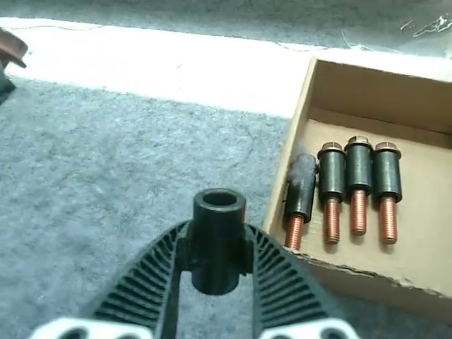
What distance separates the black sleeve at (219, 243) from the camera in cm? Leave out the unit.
11.0
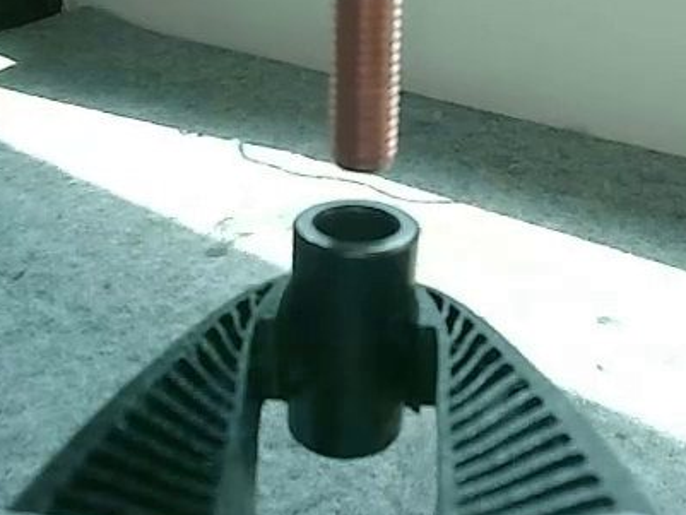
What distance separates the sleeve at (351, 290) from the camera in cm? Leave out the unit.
11.1
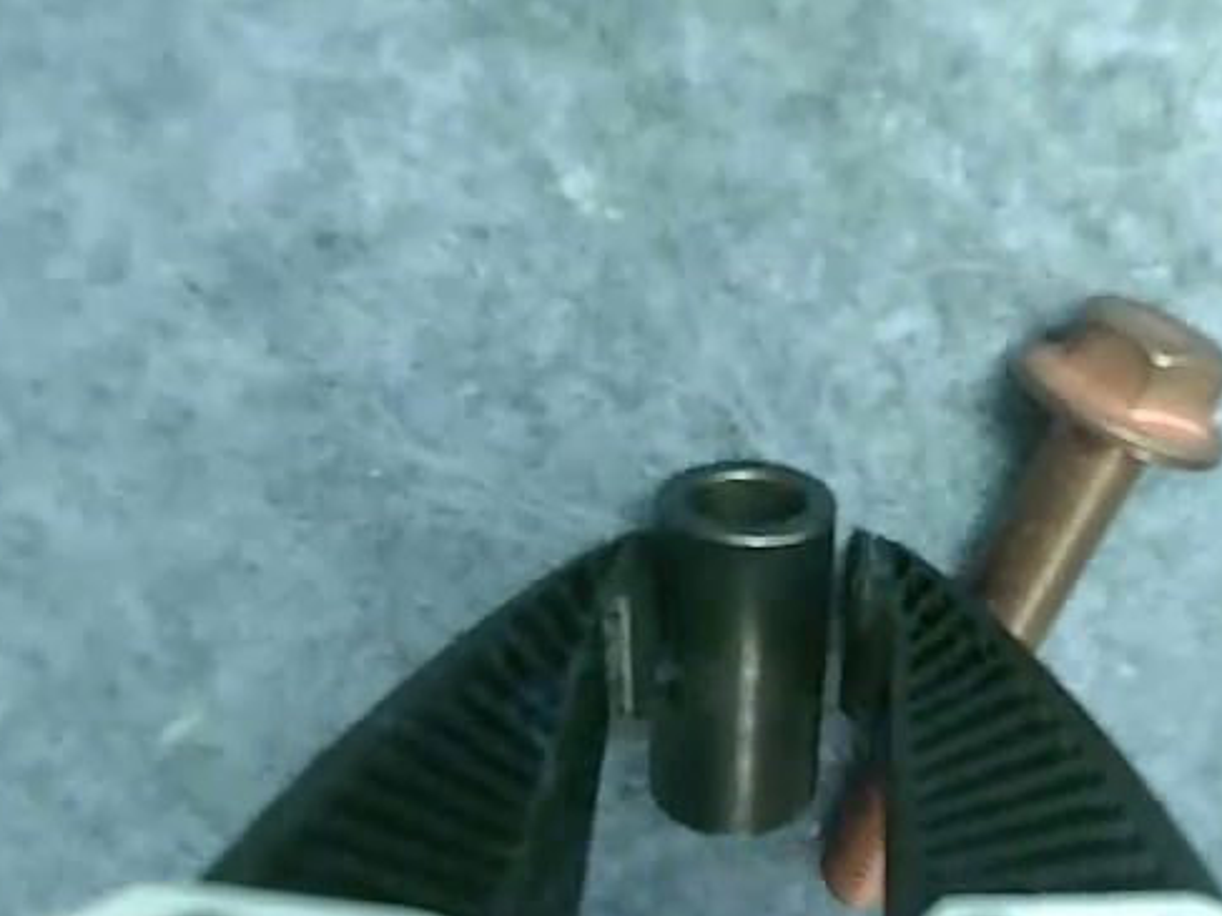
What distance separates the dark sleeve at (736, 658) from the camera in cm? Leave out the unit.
10.7
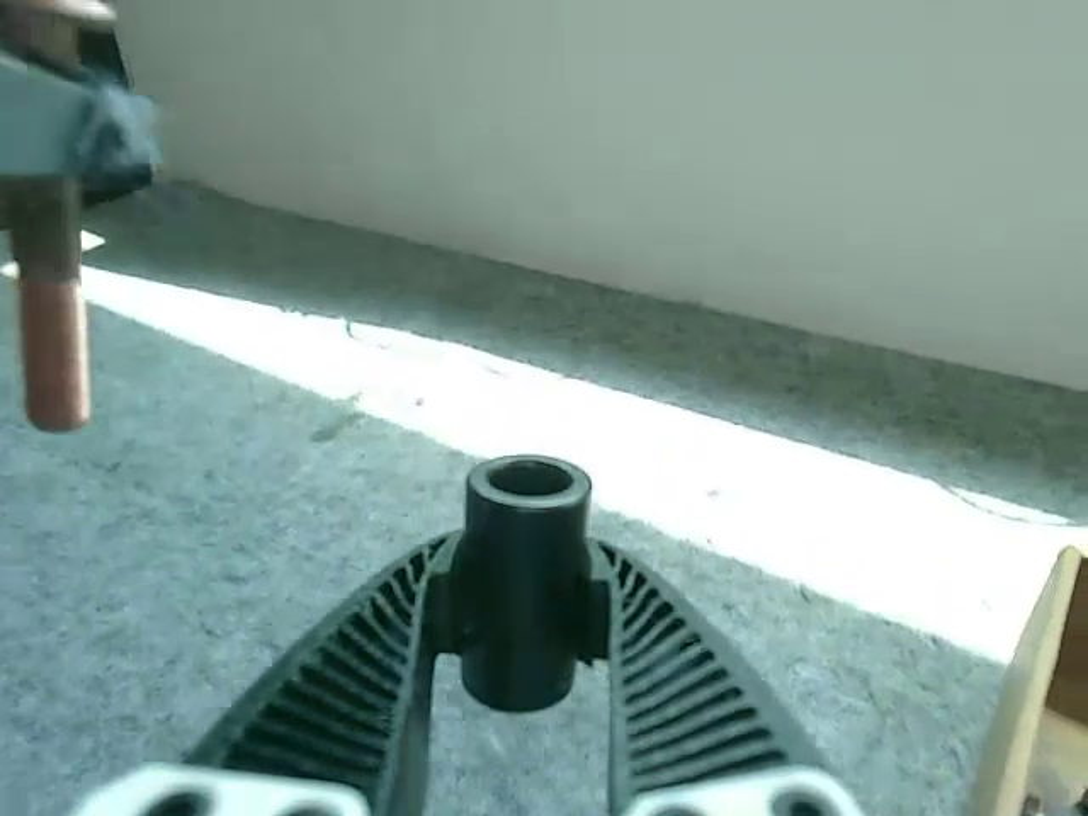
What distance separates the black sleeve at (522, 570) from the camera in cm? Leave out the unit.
10.9
